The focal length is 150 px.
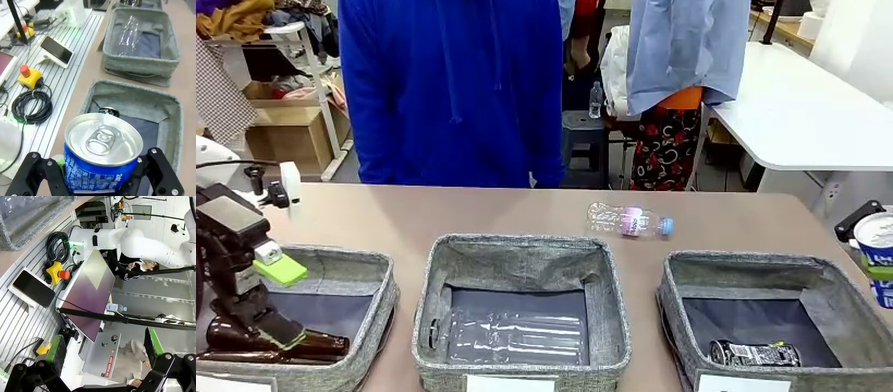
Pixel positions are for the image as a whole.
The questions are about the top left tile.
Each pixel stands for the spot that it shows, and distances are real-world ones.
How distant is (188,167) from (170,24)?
0.453 metres

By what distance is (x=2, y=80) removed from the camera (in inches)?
21.39

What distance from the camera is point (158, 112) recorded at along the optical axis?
14.64 inches

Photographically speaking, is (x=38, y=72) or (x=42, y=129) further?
(x=38, y=72)

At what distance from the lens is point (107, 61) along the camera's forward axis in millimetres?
411

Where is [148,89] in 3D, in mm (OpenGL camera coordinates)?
(116, 19, -325)

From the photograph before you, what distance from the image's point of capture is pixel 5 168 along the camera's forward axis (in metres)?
0.408

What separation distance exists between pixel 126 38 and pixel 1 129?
0.479 metres

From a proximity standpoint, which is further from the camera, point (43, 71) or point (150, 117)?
point (43, 71)

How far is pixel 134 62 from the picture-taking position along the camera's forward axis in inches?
14.93

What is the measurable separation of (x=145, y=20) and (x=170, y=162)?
0.529 m

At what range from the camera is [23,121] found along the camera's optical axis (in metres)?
0.486

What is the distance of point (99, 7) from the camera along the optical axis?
1963 mm

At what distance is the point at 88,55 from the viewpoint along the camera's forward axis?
49.8 centimetres

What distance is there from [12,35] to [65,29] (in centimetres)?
32.3

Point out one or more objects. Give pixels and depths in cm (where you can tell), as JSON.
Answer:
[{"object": "Can basket", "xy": [173, 122], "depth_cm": 33.0}, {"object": "table", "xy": [192, 77], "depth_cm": 45.9}, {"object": "blue-and-white can", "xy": [101, 157]}]

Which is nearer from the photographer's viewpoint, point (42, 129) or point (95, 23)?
point (42, 129)

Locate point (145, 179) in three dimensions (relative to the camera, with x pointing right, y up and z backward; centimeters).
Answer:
(11.3, -19.0, -29.7)
